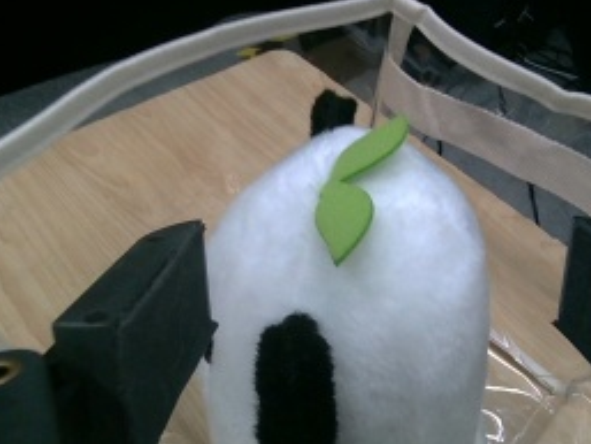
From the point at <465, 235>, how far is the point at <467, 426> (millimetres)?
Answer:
55 millimetres
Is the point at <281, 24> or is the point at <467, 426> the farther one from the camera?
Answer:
the point at <281, 24>
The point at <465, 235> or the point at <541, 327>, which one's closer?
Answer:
the point at <465, 235>
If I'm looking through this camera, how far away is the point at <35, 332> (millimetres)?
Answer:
351 millimetres
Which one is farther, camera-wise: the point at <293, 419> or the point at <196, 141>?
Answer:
the point at <196, 141>
